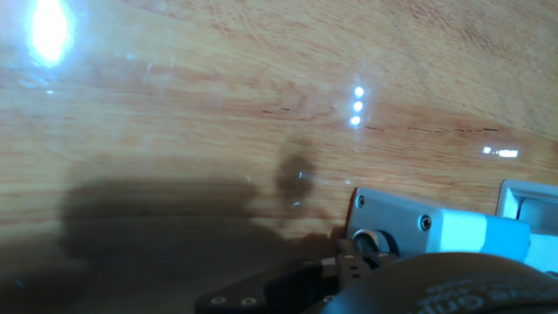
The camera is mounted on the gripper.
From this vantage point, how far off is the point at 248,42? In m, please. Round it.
~0.22m.
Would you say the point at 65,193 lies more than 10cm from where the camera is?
Yes.
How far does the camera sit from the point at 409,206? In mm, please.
~198mm.
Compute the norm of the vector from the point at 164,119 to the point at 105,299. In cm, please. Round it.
~9cm.
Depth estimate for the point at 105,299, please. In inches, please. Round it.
~8in.
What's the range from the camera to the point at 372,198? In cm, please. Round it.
~23cm.
